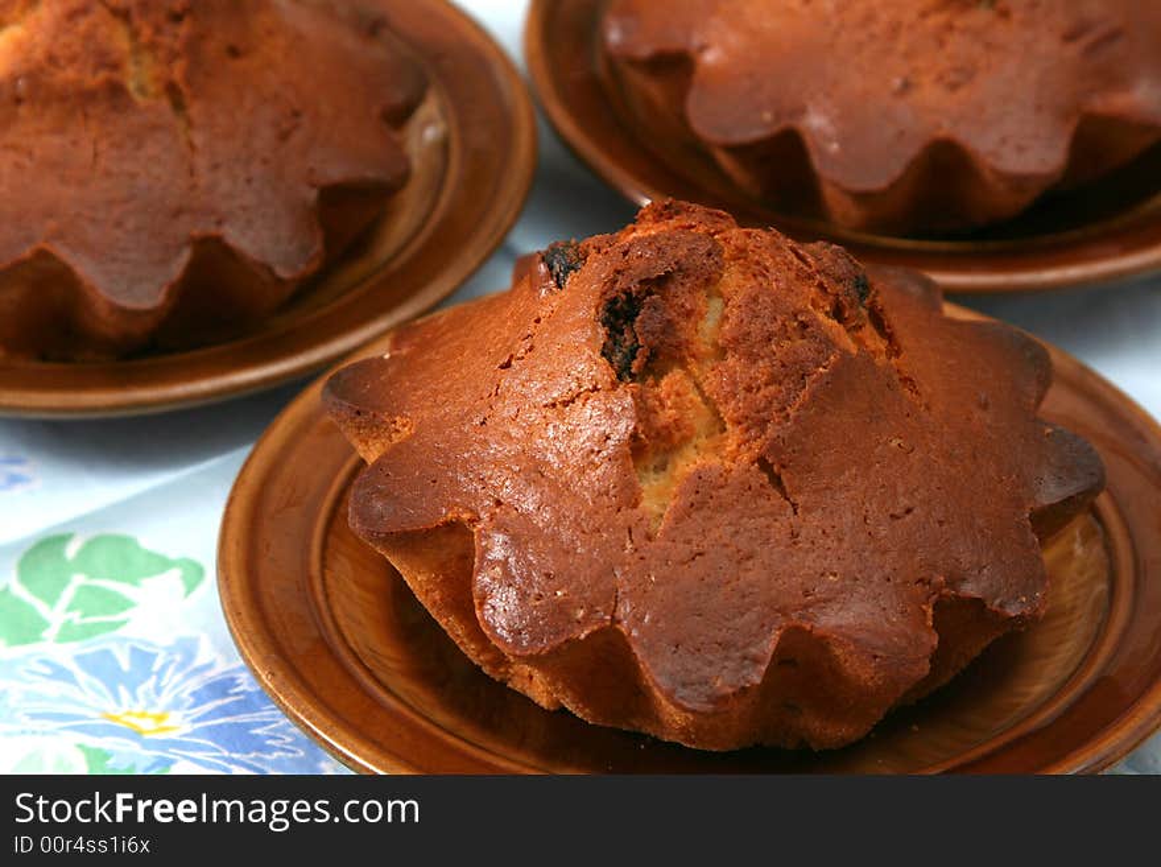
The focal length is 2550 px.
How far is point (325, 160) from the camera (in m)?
0.47
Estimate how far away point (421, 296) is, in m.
0.46
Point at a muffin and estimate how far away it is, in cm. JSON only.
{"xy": [715, 482], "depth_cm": 35.9}
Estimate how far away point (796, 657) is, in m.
0.35
